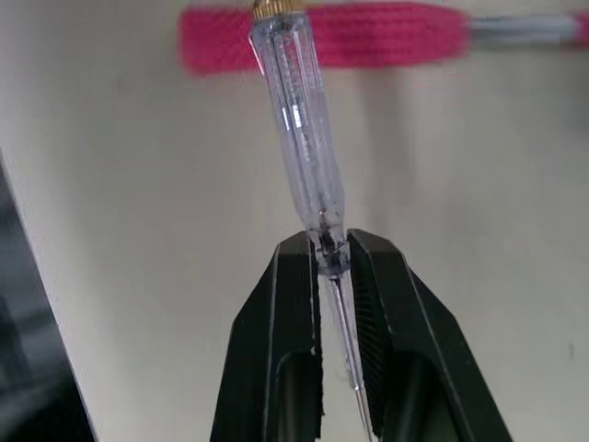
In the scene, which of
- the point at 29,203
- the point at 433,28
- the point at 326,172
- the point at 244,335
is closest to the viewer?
the point at 244,335

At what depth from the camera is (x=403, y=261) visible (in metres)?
0.075

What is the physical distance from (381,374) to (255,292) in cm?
2.8

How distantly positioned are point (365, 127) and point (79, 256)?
0.126 m

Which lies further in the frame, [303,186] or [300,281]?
[303,186]

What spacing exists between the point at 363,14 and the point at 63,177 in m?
0.130

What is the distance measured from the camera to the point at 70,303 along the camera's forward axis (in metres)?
0.148

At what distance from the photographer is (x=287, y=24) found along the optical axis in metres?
0.082

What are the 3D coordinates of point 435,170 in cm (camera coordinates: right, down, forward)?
(5.2, -1.9, 13.2)

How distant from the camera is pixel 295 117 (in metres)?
0.088

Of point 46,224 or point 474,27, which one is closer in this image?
point 474,27

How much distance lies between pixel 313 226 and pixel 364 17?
7.8 cm

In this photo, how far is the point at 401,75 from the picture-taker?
0.130 metres

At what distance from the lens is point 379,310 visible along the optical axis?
0.212ft

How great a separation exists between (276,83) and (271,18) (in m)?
0.014

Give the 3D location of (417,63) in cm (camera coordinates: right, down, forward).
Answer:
(4.5, -5.8, 12.9)

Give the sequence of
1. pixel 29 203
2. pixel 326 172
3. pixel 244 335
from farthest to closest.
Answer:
pixel 29 203
pixel 326 172
pixel 244 335

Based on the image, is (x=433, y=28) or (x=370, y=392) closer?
(x=370, y=392)

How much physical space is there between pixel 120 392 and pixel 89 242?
64mm

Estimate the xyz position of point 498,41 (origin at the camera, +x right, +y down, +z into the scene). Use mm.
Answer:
(73, -65, 126)

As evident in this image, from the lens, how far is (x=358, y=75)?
0.131 meters

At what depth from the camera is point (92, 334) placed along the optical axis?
14.8 centimetres

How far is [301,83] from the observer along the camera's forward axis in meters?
0.086
